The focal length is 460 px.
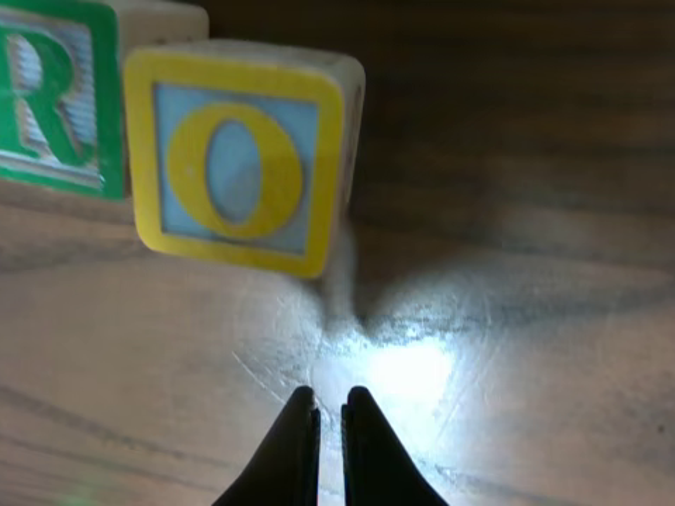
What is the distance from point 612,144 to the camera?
3.28 inches

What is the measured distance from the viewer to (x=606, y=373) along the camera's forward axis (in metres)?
0.10

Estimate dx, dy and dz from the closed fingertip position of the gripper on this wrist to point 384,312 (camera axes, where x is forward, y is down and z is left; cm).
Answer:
(1.1, -2.0, -1.4)

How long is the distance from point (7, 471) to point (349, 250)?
152mm

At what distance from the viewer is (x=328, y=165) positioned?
0.06 metres

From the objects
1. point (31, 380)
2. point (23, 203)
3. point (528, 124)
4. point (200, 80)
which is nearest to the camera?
point (200, 80)

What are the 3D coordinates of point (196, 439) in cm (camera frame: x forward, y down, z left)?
(13.4, 5.5, 4.2)

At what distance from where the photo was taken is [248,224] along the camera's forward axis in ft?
0.22

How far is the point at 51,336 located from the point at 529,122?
0.13 metres

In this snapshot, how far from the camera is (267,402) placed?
12.3cm

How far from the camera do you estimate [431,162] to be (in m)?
0.09

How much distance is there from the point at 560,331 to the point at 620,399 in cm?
2.5

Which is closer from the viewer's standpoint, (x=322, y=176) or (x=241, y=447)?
(x=322, y=176)

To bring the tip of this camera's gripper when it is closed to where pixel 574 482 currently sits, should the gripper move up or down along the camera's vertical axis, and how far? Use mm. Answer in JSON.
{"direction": "down", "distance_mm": 27}

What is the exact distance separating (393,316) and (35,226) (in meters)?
0.09

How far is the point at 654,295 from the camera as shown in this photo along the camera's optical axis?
0.10 m

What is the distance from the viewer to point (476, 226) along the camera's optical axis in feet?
0.31

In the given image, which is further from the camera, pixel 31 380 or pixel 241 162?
pixel 31 380

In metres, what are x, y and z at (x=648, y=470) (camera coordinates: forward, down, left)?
(0.116, 0.055, -0.078)

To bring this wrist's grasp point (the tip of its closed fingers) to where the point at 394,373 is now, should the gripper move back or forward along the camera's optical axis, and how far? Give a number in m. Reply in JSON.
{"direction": "forward", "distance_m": 0.018}

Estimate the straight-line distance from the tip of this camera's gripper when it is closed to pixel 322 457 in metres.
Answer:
0.04

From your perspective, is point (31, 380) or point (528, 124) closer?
point (528, 124)

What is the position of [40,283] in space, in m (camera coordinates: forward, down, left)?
(0.116, 0.008, 0.077)

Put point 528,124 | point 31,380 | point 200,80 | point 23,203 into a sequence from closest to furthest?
point 200,80 < point 528,124 < point 23,203 < point 31,380

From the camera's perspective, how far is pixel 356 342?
4.35 inches

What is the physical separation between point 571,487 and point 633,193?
0.269ft

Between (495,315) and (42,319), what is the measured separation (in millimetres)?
117
